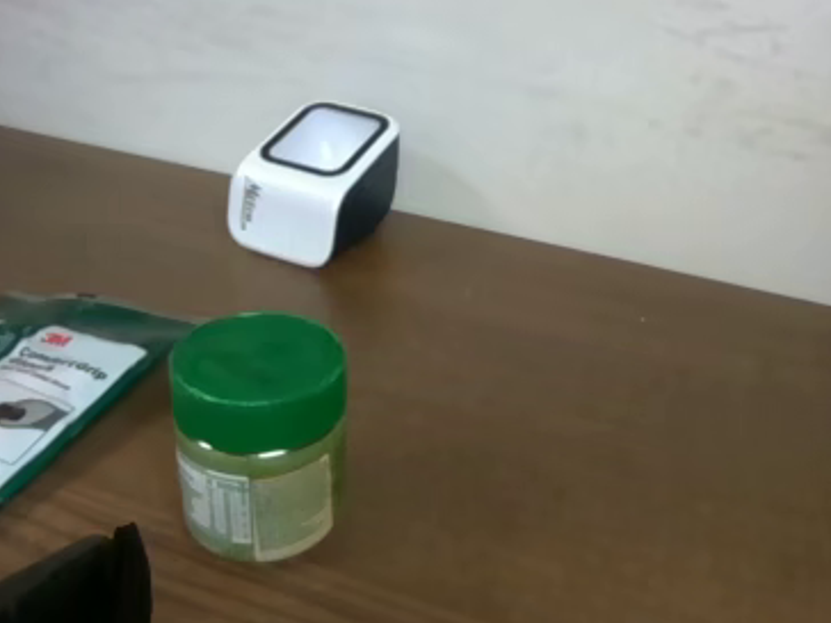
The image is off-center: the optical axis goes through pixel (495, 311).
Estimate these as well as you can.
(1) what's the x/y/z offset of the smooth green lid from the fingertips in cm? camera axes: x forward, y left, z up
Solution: (18.5, 9.0, 1.5)
